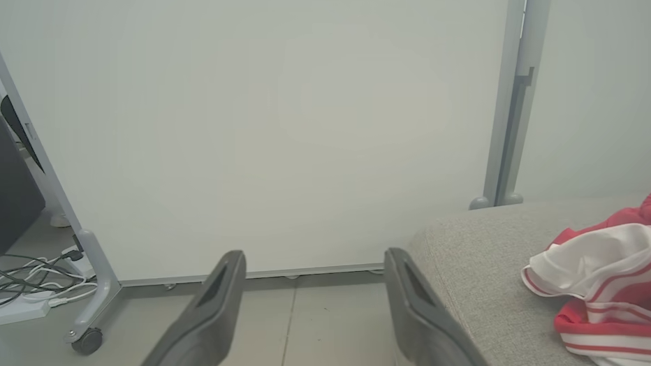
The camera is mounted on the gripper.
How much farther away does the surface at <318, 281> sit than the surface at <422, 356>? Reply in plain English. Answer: Around 85.7 centimeters, I think.
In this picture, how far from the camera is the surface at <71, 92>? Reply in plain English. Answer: That's 68.4 centimeters.
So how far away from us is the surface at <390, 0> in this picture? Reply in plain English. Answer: 64.3 centimeters or so.
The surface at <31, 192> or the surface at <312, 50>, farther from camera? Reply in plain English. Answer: I'd go with the surface at <31, 192>.
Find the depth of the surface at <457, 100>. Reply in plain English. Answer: Approximately 71.1 centimeters.
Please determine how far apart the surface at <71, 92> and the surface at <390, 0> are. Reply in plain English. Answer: roughly 63.6 centimeters
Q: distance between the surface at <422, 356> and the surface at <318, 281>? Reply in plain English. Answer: My estimate is 88.9 centimeters.
